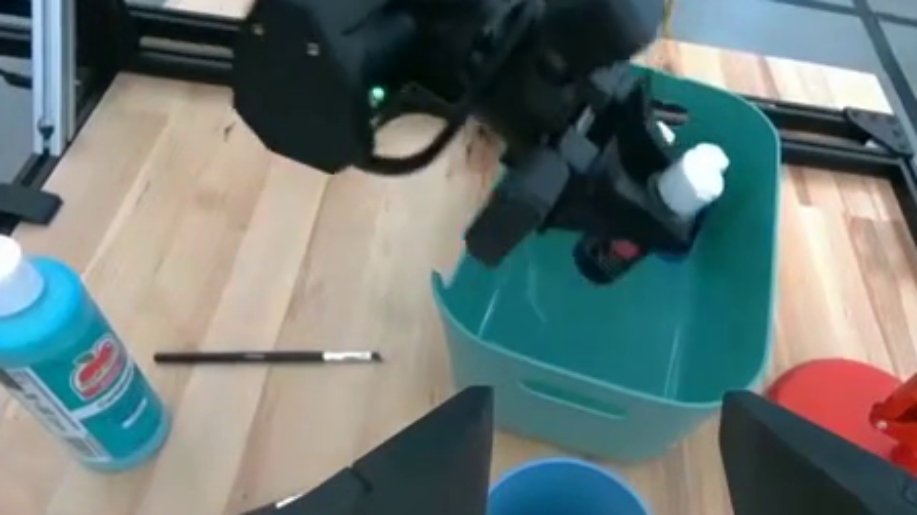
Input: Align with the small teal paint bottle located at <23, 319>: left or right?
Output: left
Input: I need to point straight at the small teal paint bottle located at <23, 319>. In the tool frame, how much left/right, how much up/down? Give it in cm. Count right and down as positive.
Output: -23.6, 4.8
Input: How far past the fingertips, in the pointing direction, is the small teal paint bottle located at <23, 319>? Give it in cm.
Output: 16.0
